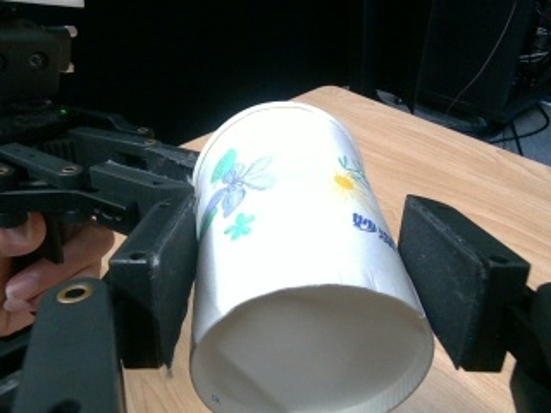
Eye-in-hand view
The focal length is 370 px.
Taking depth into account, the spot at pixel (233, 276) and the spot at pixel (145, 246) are 0.018 metres apart.
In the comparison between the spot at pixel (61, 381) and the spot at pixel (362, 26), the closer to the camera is the spot at pixel (61, 381).
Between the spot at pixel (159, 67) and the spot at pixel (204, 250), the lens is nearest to the spot at pixel (204, 250).
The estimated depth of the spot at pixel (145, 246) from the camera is 0.069 metres.
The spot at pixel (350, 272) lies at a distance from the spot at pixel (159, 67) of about 1.059 metres.
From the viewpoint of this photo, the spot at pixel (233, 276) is 0.073 metres away.
